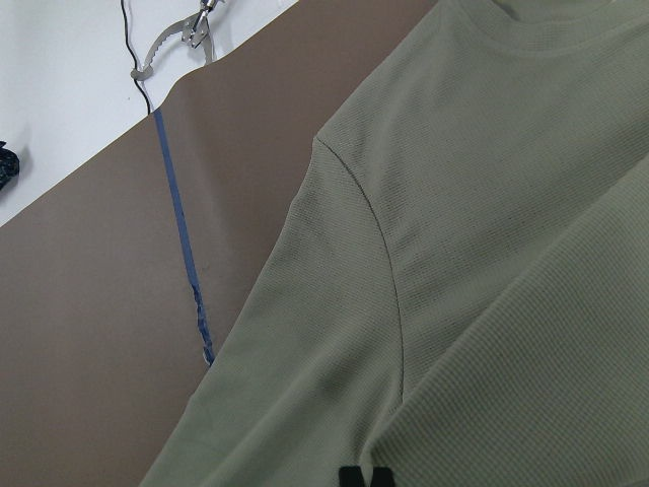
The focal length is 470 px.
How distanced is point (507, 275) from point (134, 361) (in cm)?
33.1

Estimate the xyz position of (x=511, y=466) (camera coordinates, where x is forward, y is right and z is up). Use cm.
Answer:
(17.7, 7.0, -8.5)

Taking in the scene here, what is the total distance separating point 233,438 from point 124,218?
0.818 feet

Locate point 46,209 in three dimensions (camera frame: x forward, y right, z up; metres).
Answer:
(0.547, -0.327, 0.038)

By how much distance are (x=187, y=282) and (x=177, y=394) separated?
0.095m

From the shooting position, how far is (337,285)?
1.136 ft

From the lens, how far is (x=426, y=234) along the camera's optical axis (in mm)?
321

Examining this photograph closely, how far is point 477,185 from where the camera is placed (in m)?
0.311

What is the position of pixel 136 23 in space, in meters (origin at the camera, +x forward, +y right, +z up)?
(0.716, -0.290, 0.334)

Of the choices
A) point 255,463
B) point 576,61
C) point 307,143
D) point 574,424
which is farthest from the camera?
point 307,143

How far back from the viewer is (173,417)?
39.4 centimetres

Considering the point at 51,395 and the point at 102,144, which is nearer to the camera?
the point at 51,395

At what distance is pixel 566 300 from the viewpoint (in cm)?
20.4

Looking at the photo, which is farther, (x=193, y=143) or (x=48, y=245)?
(x=48, y=245)

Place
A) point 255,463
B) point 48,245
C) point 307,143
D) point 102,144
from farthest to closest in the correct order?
point 102,144 → point 48,245 → point 307,143 → point 255,463

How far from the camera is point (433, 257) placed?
315mm

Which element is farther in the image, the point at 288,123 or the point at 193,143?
the point at 193,143

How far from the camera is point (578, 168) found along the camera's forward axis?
283 mm

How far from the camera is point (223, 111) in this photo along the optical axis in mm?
440

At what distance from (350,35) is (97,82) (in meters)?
0.519

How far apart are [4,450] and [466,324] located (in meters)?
0.501

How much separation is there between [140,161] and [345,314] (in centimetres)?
28.4

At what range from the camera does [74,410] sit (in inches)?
17.86
